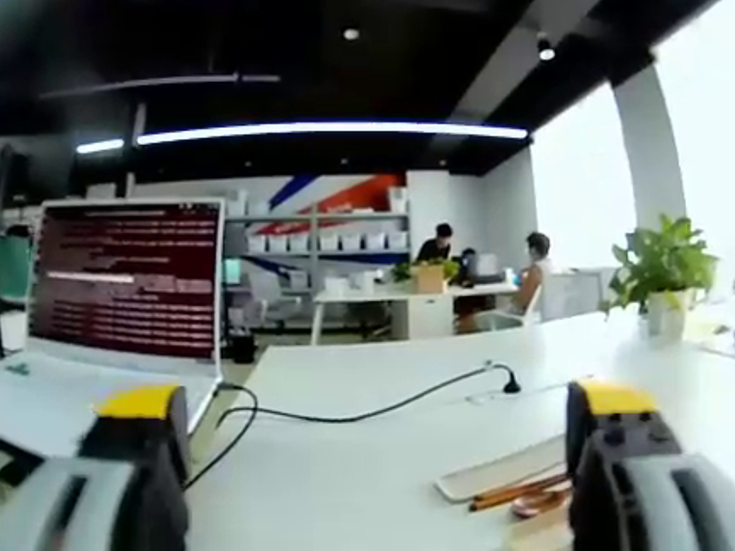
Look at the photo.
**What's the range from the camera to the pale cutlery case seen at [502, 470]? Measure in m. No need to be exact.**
0.4 m

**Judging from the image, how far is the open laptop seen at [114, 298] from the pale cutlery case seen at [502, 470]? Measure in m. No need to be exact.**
0.6 m

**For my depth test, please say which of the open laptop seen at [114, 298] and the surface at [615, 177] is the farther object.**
the surface at [615, 177]

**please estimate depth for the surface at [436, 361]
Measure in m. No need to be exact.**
0.9 m

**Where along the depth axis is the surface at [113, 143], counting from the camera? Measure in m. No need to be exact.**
3.2 m

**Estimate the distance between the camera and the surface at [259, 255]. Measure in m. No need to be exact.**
5.1 m

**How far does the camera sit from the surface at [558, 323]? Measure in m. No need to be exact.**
1.2 m

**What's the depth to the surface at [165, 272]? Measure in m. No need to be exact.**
0.4 m

